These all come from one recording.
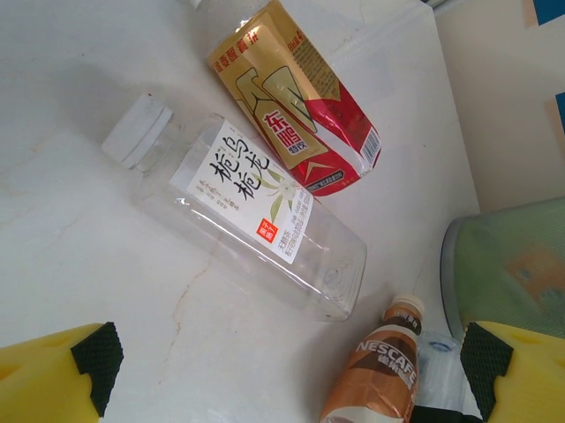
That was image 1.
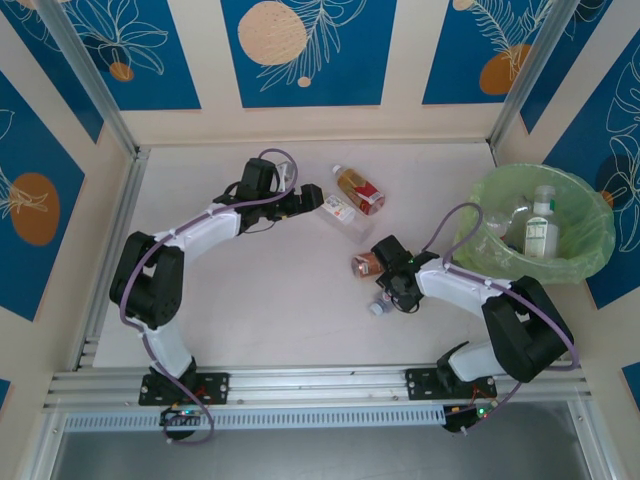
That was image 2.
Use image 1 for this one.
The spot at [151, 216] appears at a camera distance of 21 cm.
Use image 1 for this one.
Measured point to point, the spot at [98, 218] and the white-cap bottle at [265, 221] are 9 cm apart.
